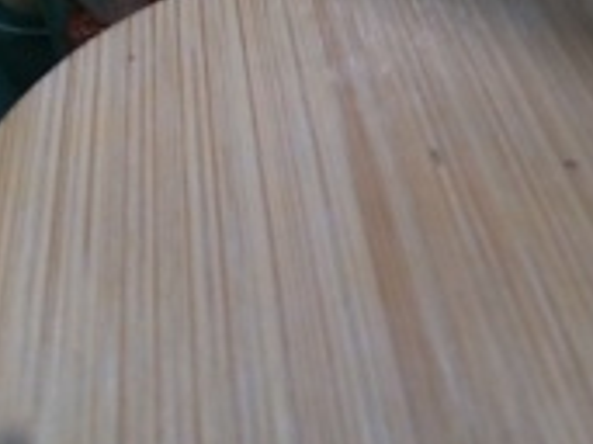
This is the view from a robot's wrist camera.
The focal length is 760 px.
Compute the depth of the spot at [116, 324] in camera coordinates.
6.9 centimetres

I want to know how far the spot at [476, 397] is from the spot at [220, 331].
2.3 centimetres

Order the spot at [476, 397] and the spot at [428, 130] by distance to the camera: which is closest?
The spot at [476, 397]

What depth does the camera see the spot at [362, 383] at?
6.4 centimetres

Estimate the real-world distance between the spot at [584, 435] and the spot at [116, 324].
4.2 centimetres

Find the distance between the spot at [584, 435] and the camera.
6.0 centimetres

